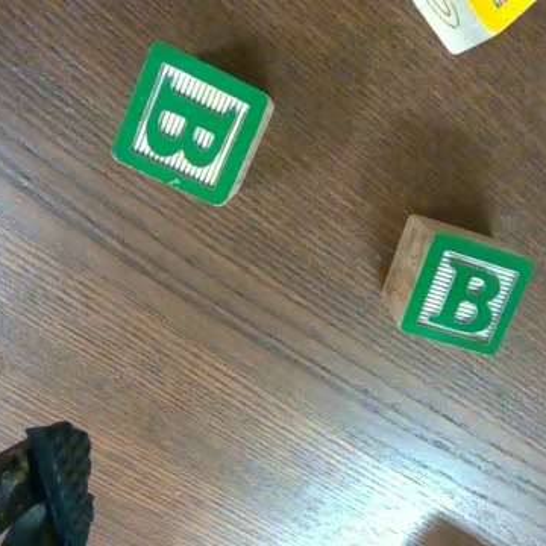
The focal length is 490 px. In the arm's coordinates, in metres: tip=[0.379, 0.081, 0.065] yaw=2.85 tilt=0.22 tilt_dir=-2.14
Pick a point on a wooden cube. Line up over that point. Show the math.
Wooden cube: pixel (467, 21)
Going straight down, the gripper lands at: (315, 320)
Offset right in the picture ≈ 0.038 m
Offset up in the picture ≈ 0.089 m
Picture right, in the arm's axes = (cos(yaw), sin(yaw)) = (cos(2.85), sin(2.85)) = (-0.958, 0.287)
Picture up, in the arm's axes = (-sin(yaw), cos(yaw)) = (-0.287, -0.958)
Move = offset right * picture right + offset up * picture up = 0.038 * (-0.958, 0.287) + 0.089 * (-0.287, -0.958) = (-0.062, -0.074) m
Goal = tip + move = (0.379, 0.081) + (-0.062, -0.074) = (0.317, 0.007) m
Distance to move = sqrt((-0.062)^2 + (-0.074)^2) = 0.097 m
Lined up before moving (within 0.02 m)? 0.097 >= 0.02, so no
